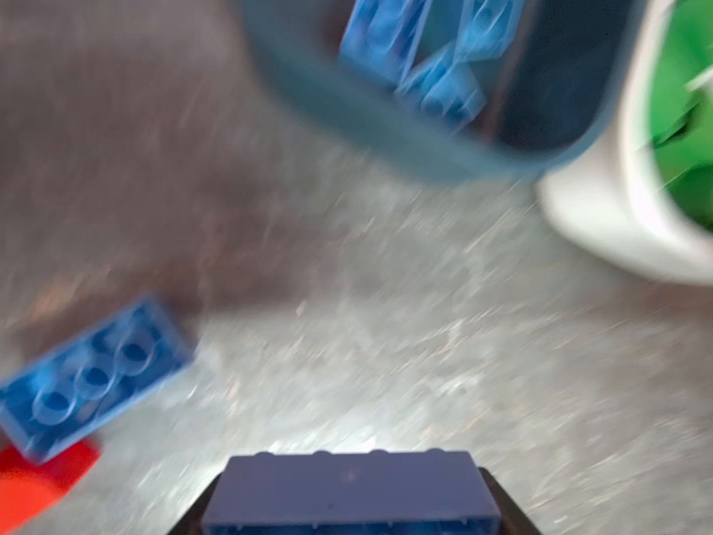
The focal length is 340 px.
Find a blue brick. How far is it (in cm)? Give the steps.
Location: (100, 373)
Endpoints: (66, 342), (114, 417)
Span in the image = √((114 − 66)² + (417 − 342)²) = 89 px
Real span ≈ 3.3 cm
Depth = focal length × real span ÷ span in the image = 340 × 3.3 ÷ 89 = 12.6 cm
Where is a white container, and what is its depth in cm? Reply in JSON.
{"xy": [605, 200], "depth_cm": 16.1}
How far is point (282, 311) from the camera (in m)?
0.172
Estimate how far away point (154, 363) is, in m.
0.139
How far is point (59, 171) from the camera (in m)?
0.146
